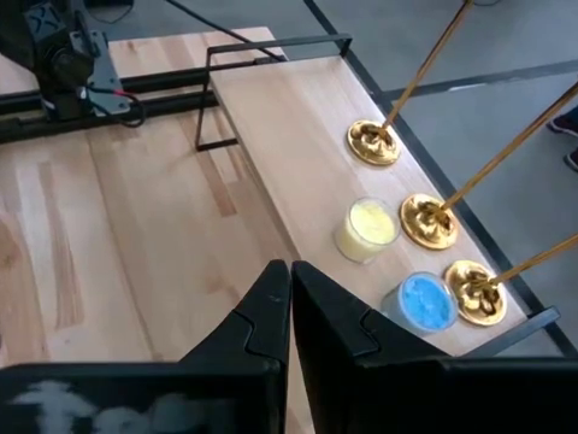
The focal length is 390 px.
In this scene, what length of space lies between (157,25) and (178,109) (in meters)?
1.657

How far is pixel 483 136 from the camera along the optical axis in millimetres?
2203

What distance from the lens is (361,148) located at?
0.464 m

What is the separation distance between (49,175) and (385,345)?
1.841 feet

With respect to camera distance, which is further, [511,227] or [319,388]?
[511,227]

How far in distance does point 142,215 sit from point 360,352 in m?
0.496

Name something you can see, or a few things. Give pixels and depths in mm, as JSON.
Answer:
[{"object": "blue candle", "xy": [425, 303], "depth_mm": 347}, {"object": "yellow candle", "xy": [370, 229], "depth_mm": 368}]

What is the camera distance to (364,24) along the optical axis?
249.6cm

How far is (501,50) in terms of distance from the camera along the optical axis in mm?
2752

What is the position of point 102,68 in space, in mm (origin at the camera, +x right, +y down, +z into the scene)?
(-288, -230, 582)

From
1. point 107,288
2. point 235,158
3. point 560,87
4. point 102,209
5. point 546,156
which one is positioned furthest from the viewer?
point 560,87

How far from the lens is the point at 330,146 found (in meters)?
0.461

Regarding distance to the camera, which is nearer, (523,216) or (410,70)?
(523,216)

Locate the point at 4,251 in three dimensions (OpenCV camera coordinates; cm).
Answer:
(-34.0, 4.1, 44.0)

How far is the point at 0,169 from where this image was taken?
19.26 inches

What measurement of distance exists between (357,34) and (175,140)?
2167mm

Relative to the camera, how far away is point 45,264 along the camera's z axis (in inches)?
17.57

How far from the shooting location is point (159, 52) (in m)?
0.670
